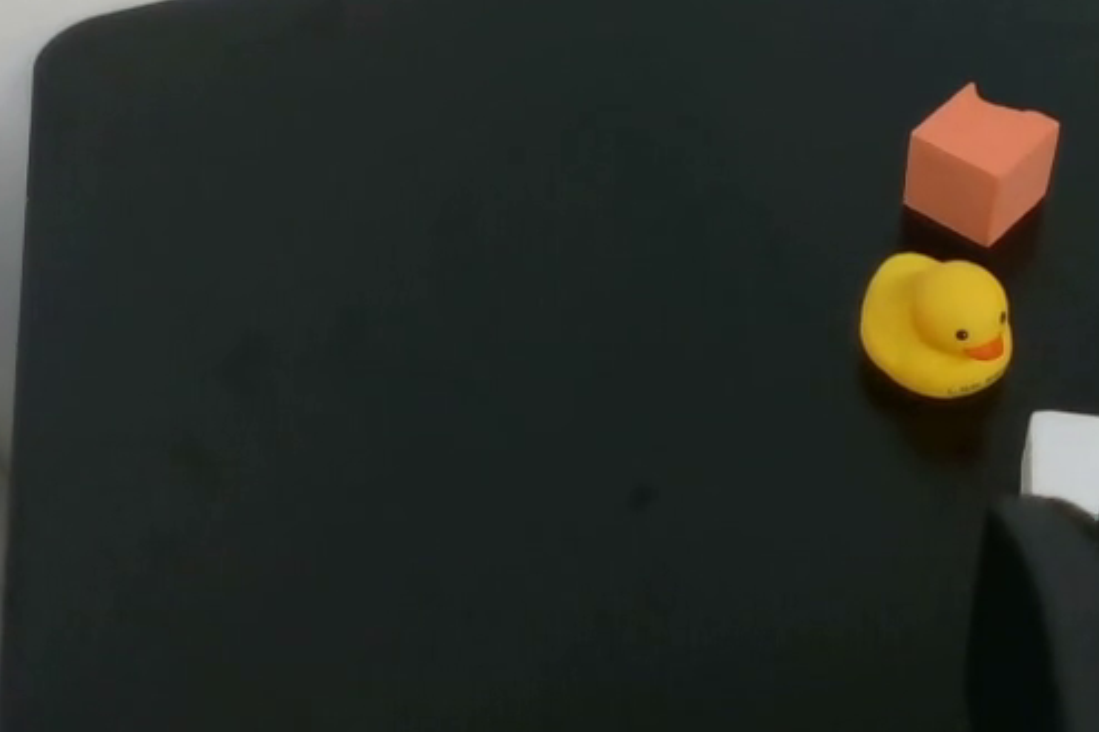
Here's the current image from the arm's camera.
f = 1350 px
The vector from the rubber duck at pixel (933, 314) to the white cube at pixel (1082, 457) has a length of 6.3 cm.
The width of the rubber duck at pixel (933, 314) is 4.8 cm.
Measured from the camera, the white cube at pixel (1082, 457) is 40.1 cm away.
